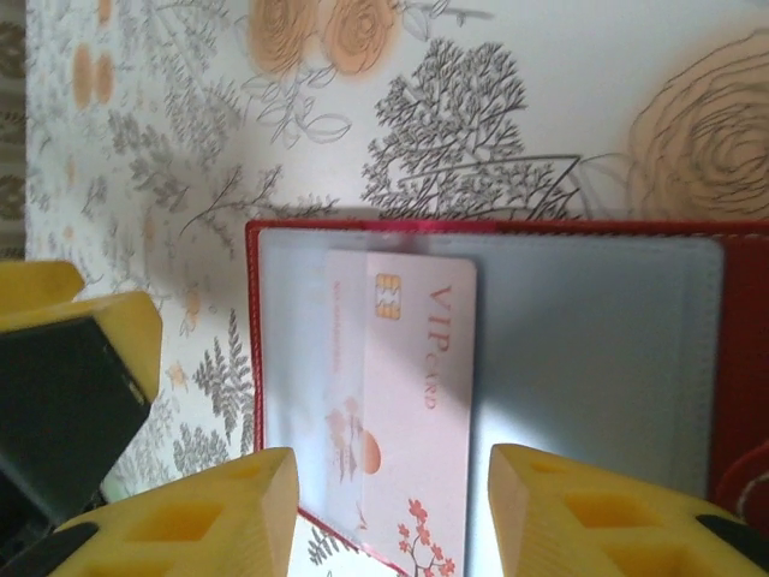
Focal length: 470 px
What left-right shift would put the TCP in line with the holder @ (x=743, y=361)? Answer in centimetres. Right: 6.2 centimetres.
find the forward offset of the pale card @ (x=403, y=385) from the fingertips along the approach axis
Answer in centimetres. 3.8 centimetres.
